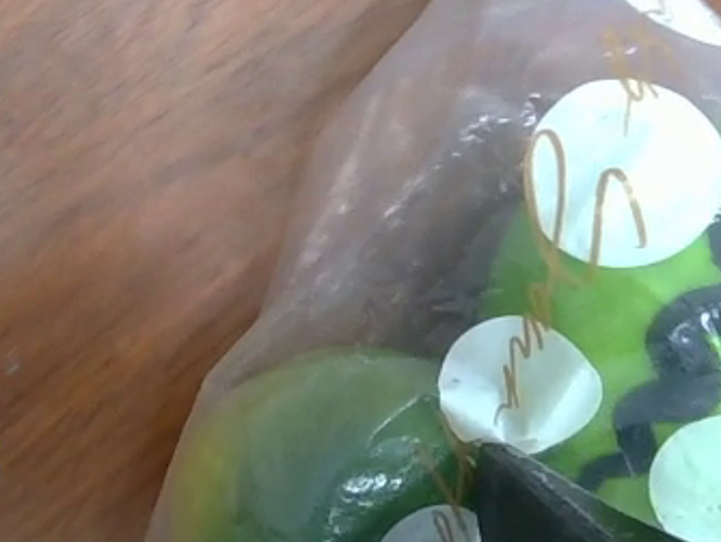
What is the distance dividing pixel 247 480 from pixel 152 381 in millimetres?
49

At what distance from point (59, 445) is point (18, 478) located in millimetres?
11

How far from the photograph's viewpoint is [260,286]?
0.189 metres

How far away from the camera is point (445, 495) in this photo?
143 millimetres

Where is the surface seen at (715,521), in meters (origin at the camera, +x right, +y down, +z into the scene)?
(0.057, 0.040, 0.138)

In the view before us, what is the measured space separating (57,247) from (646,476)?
0.121 m

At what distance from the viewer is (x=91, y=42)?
171 millimetres

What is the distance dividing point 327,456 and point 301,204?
0.068m

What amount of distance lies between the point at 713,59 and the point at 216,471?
0.109 m

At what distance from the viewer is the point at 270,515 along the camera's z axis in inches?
5.51

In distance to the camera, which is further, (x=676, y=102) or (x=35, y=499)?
(x=35, y=499)

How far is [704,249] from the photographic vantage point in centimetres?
13.9

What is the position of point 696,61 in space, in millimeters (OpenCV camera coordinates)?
(55, -34, 147)

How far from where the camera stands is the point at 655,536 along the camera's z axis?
10.7 cm

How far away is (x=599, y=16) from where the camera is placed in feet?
0.491

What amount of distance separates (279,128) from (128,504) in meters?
0.091

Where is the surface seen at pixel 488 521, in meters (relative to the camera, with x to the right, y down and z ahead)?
(0.021, 0.041, 0.138)

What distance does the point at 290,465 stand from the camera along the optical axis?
14.1cm

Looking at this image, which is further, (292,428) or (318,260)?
(318,260)

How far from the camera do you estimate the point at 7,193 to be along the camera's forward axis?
16.7 cm

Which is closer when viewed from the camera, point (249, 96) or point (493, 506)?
point (493, 506)
